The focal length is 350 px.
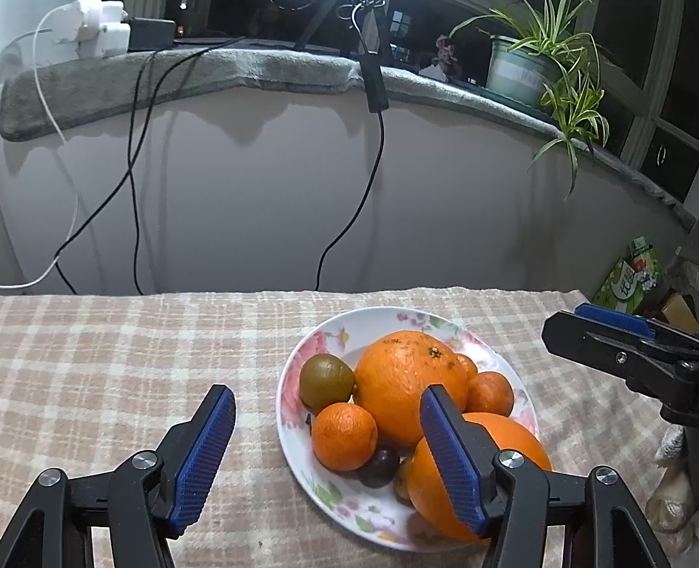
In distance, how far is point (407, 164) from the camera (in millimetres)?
421

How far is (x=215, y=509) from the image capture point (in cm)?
15.4

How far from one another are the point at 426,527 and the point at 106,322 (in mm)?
268

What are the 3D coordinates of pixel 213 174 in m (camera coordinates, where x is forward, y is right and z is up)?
(0.369, -0.156, 0.128)

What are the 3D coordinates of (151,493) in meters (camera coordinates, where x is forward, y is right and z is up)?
(0.061, -0.046, -0.049)

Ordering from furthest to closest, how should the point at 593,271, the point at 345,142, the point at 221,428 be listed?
the point at 593,271 > the point at 345,142 > the point at 221,428

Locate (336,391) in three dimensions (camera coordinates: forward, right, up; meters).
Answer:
(0.186, -0.007, -0.059)

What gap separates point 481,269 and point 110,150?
1.905 feet

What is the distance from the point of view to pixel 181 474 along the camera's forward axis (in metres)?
0.07

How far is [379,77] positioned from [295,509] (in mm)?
381

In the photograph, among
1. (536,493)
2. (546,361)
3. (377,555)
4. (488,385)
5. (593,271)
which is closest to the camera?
(536,493)

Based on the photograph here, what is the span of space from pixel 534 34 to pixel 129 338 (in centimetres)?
67.8

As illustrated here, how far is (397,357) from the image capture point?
19.3 cm

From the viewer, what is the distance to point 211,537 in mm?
141

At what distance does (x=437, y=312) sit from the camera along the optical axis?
332 millimetres

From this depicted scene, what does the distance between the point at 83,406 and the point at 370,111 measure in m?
0.37

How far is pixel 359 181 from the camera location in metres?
0.42

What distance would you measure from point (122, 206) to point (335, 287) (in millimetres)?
323

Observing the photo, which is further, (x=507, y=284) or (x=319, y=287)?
(x=507, y=284)

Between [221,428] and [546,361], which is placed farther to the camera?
[546,361]

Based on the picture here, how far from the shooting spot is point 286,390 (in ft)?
0.64

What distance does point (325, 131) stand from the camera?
371mm
